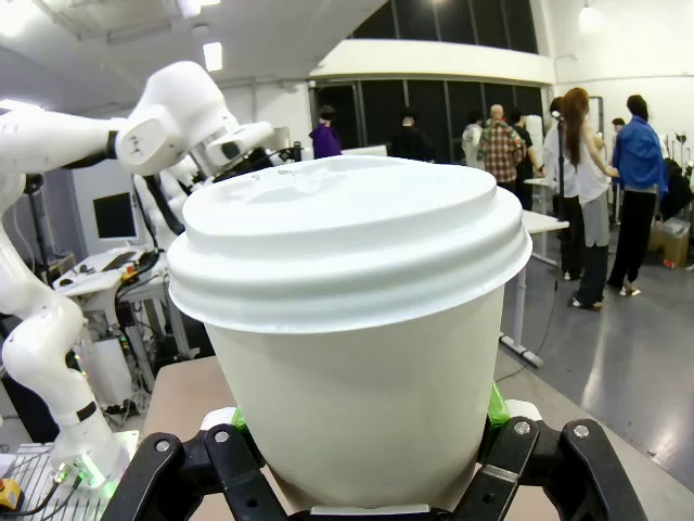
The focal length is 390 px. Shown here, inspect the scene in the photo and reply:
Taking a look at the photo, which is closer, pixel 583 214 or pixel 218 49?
pixel 583 214

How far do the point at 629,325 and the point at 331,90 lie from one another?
538.8cm

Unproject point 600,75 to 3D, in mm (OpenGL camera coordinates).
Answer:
(3925, 3048, -4844)

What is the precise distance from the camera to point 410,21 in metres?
5.658

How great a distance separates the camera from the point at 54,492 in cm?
56.6

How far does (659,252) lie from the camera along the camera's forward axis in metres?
3.595

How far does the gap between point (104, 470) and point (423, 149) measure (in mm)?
4338

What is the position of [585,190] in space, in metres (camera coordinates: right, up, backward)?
(1.714, 0.571, -2.521)

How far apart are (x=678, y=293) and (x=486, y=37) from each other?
208.93 inches

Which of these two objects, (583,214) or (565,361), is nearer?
(565,361)

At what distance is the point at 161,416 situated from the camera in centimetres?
70.5

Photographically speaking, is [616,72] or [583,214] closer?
[583,214]

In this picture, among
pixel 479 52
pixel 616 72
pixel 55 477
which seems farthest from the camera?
pixel 479 52

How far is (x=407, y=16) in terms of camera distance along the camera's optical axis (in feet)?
18.461

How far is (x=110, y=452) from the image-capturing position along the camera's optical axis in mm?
675

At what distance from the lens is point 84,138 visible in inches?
20.20

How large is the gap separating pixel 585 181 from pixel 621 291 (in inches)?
55.39

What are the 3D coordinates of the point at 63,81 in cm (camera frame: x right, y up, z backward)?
(-315.5, 203.0, -312.4)

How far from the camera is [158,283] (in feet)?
6.712

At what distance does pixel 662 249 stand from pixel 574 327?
214.0 centimetres

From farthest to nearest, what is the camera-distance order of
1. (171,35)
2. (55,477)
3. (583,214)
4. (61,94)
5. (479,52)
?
(479,52)
(61,94)
(171,35)
(583,214)
(55,477)

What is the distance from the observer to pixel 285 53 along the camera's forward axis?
451.1 cm

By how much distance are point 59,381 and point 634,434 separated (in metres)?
2.305
